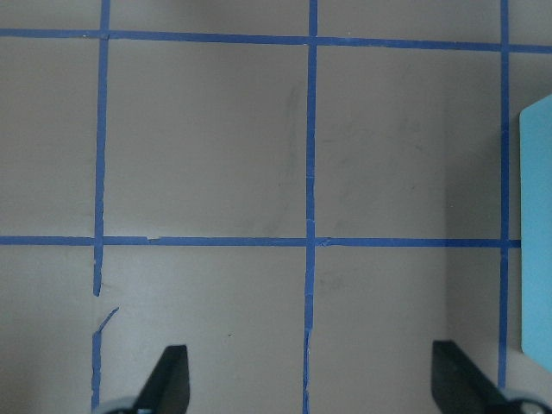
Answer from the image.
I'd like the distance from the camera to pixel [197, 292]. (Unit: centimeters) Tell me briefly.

The distance between the lens and pixel [197, 292] is 46.8 centimeters.

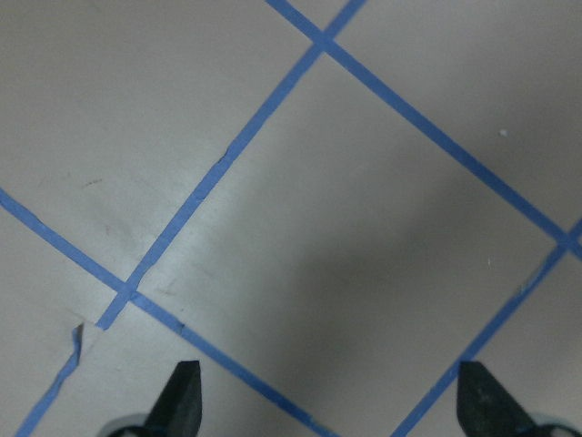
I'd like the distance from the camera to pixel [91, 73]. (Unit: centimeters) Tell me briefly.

The distance between the lens and pixel [91, 73] is 30.9 centimeters.

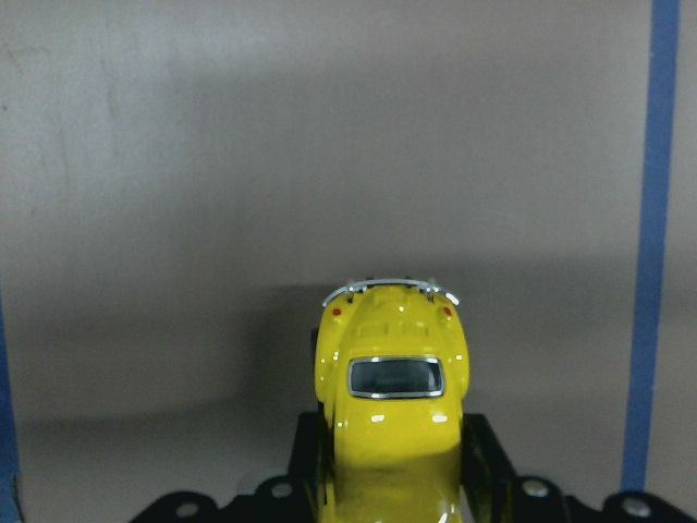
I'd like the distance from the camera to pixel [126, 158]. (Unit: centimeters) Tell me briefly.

The distance between the lens and pixel [126, 158] is 17.4 centimeters.

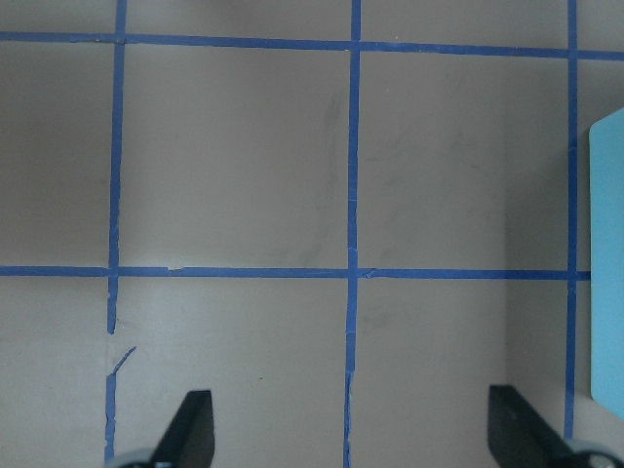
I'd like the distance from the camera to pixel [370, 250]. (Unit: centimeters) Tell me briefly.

The distance between the lens and pixel [370, 250] is 47.5 centimeters.

